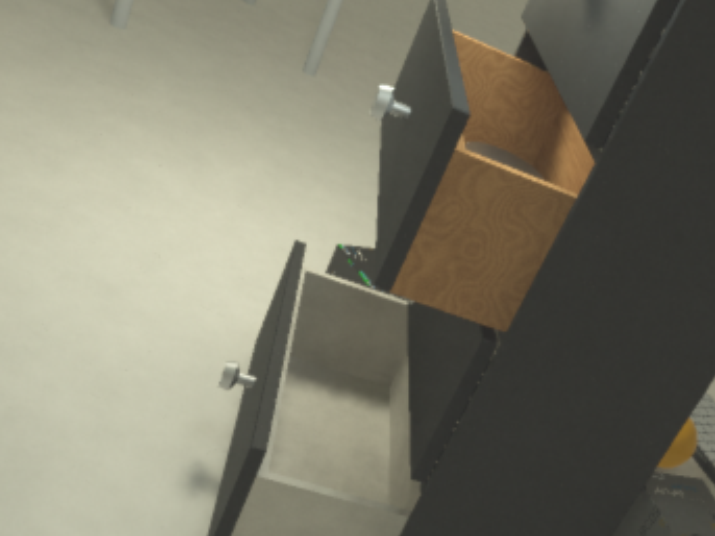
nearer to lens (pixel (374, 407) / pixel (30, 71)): pixel (374, 407)
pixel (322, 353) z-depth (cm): 103.8
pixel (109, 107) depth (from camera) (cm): 145.2
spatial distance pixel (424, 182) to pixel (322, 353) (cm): 48.3
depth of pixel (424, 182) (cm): 58.5
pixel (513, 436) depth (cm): 66.0
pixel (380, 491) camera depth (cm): 89.6
